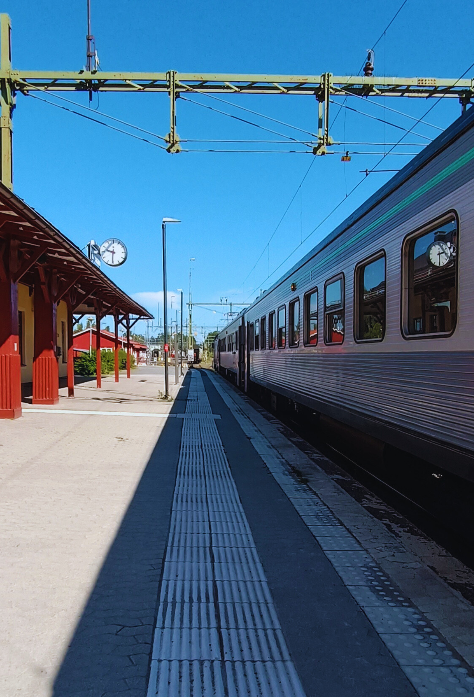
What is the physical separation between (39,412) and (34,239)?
405 cm

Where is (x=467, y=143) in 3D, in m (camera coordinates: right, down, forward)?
(1.57, -1.40, 3.64)

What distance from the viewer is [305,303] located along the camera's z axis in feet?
28.4

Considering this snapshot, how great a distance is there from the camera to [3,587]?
11.2 ft

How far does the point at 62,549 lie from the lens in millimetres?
4050

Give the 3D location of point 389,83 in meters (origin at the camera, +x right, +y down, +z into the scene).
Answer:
(2.59, -4.50, 9.01)

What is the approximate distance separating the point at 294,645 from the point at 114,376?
28.1 meters

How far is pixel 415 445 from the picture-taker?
14.2ft

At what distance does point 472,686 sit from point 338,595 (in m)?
0.95

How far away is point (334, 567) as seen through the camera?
378 centimetres

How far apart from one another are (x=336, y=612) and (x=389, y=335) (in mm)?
2587

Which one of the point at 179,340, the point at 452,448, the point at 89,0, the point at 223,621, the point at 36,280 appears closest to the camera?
the point at 223,621

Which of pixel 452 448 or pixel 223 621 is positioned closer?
pixel 223 621

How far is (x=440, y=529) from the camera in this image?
4.67 metres

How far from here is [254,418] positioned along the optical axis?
1248 centimetres

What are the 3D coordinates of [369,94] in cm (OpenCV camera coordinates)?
(226, -434, 910)

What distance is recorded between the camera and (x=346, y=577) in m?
3.62

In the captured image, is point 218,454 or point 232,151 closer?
point 218,454

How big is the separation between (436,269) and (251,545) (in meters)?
2.56

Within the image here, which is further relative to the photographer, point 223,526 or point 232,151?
point 232,151

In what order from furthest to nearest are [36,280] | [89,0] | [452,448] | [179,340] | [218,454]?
[179,340], [36,280], [89,0], [218,454], [452,448]

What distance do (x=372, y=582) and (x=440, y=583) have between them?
440mm

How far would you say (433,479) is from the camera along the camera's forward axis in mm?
5264
